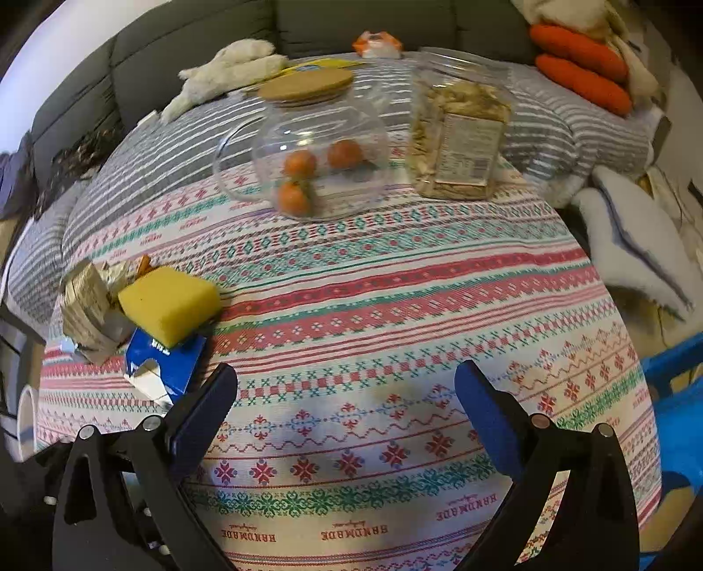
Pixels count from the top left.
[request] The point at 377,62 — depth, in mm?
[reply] 421
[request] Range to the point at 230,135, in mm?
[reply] 185
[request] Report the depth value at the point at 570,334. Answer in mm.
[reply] 165
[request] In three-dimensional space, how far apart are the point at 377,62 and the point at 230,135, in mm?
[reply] 458
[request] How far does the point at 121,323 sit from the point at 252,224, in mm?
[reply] 171
